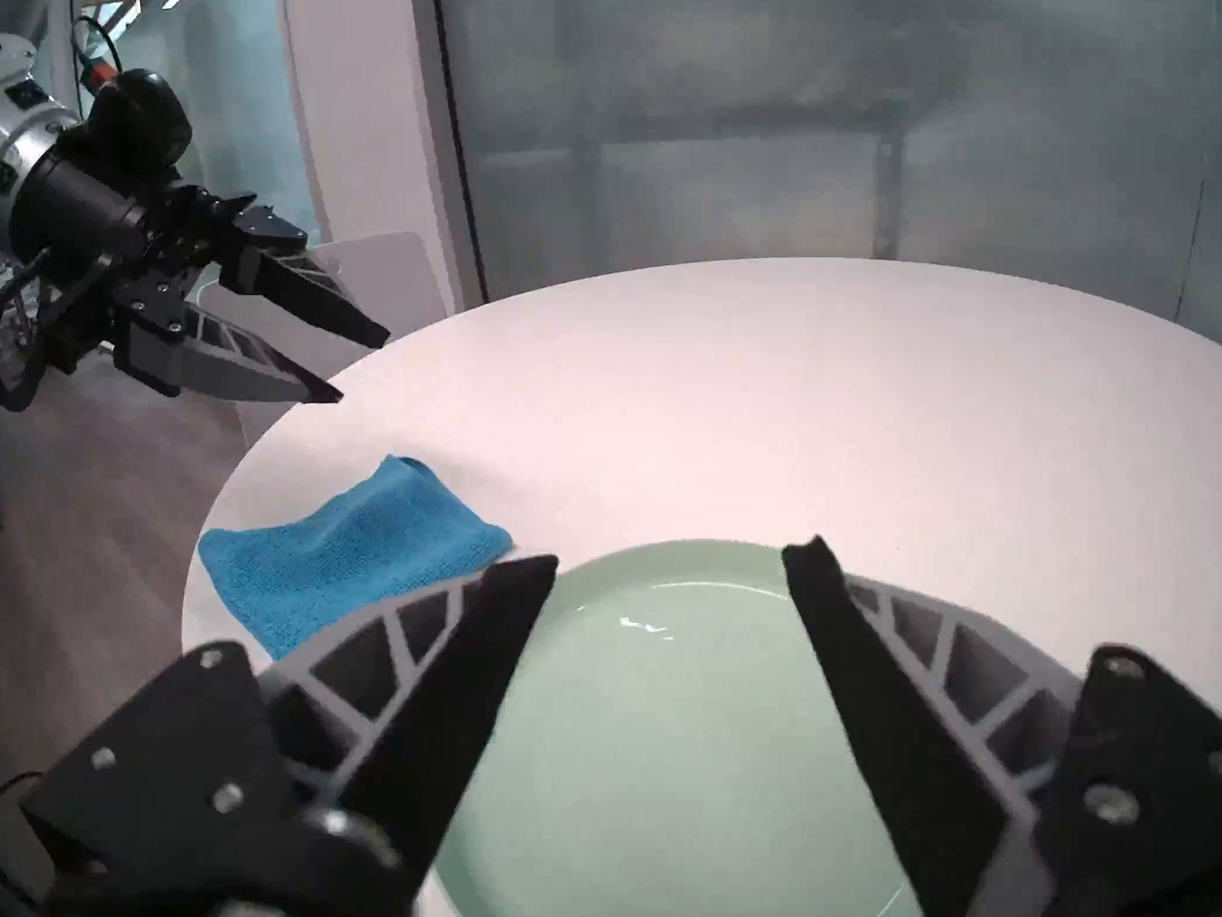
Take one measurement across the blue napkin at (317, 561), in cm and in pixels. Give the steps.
Physical size ~ 13.3 cm
Opposite edges: (225, 602), (458, 499)
Size in the image = sqrt((458 - 225)**2 + (602 - 499)**2) = 255 px
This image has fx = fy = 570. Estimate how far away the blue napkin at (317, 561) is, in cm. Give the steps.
Depth = focal length * physical size / size in the image = 570 * 13.3 / 255 = 29.7 cm
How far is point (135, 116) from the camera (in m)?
0.182
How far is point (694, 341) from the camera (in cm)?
57.2
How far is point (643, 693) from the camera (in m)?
0.220
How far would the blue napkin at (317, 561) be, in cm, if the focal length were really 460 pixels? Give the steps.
Depth = focal length * physical size / size in the image = 460 * 13.3 / 255 = 24.0 cm
